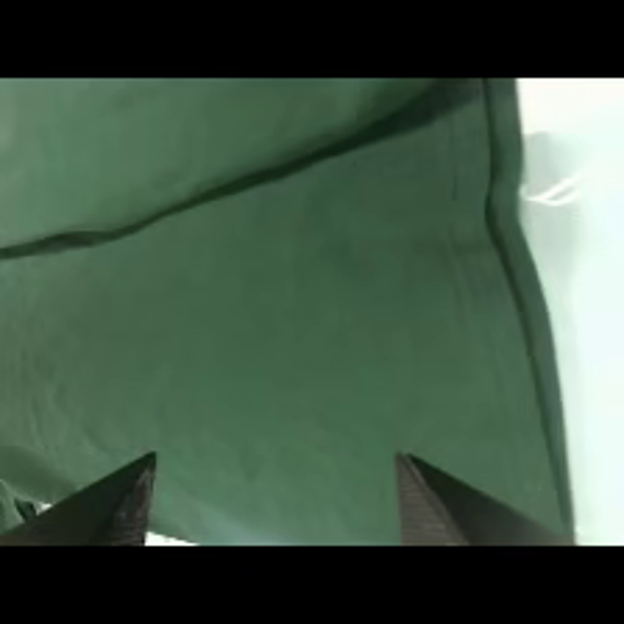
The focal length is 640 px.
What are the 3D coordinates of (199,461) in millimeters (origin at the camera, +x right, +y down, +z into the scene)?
(-40, 65, 360)

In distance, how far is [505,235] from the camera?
0.714 feet

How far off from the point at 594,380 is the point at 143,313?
0.235 metres

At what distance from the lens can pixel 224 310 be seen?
1.045 ft

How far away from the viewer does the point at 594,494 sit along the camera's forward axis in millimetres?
220

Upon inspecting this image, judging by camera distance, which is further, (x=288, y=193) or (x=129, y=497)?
(x=288, y=193)

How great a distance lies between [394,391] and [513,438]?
5.1cm

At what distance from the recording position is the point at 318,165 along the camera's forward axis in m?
0.260

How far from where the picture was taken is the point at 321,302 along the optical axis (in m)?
0.277

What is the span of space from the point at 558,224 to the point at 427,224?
46 mm

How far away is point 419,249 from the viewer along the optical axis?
240mm

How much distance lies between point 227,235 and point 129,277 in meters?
0.084

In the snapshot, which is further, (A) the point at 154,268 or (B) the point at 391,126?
(A) the point at 154,268

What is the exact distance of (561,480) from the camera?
0.227 meters

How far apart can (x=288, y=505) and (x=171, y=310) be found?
120 millimetres

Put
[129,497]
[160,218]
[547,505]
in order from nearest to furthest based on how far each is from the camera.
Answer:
1. [129,497]
2. [547,505]
3. [160,218]

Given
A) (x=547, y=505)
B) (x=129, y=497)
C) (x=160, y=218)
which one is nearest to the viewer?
(x=129, y=497)

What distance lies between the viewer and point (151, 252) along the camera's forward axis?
0.343 metres

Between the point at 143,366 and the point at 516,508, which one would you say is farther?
the point at 143,366

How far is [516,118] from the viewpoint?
0.206 meters

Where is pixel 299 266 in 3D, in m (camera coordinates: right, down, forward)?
(0.013, -0.035, 0.280)

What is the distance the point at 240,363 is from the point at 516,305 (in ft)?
0.466

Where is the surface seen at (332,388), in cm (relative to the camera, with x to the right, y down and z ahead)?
(2.8, 1.9, 28.5)
